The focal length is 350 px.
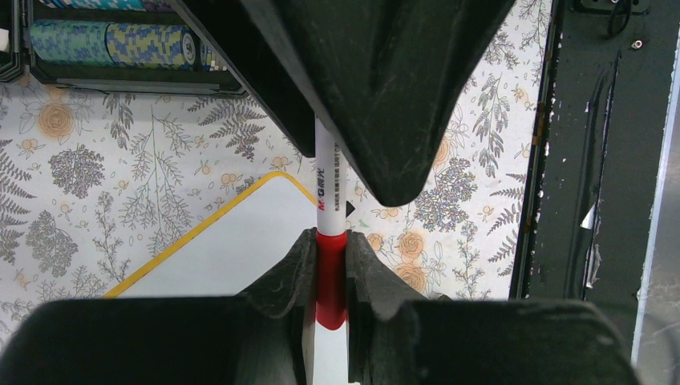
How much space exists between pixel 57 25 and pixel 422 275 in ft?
1.40

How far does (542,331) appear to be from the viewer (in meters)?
0.03

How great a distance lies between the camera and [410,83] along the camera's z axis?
6.7 cm

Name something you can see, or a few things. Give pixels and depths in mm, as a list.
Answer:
- white marker (327, 180): 111 mm

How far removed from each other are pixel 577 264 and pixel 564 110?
0.551 ft

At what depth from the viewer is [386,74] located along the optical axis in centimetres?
6.3

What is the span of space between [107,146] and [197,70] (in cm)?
14.8

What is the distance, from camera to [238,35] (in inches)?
3.51

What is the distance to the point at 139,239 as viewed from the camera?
384 mm

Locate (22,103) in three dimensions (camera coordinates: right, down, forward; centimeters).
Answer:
(-35.2, -10.3, 37.7)

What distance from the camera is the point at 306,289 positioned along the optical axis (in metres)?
0.08

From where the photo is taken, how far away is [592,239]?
14.60 inches

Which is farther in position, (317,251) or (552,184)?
(552,184)

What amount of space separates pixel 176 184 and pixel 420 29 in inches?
14.77

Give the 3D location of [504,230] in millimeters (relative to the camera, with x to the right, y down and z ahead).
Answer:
(178, 38, 375)

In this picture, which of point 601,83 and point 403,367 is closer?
point 403,367

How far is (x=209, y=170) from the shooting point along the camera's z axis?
0.38 metres

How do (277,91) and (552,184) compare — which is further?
(552,184)
